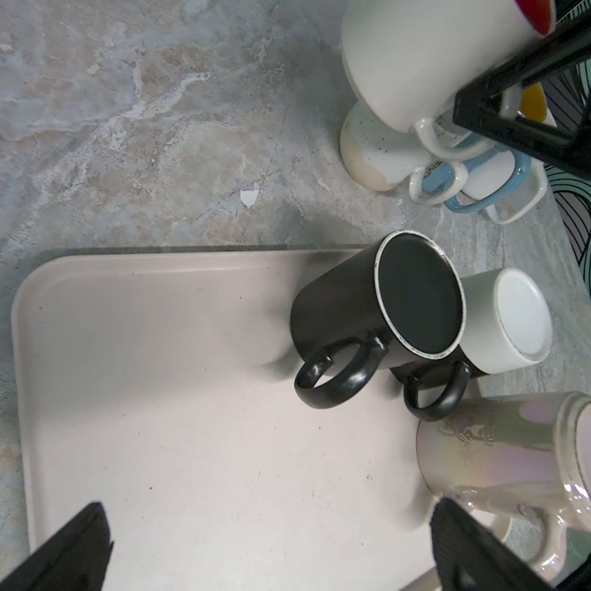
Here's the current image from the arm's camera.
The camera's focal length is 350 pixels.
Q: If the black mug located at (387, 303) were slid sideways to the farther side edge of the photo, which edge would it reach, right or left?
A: left
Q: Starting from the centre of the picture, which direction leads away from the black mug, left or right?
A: left
